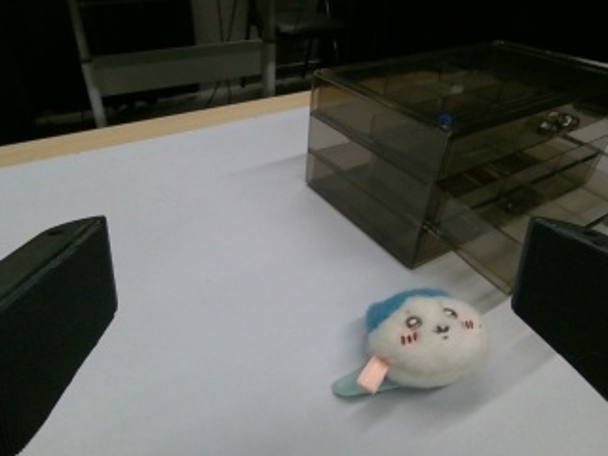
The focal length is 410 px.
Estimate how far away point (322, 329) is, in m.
0.249
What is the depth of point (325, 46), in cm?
250.5
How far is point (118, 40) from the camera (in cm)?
183.2
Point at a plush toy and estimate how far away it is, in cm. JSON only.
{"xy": [420, 341], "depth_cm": 20.4}
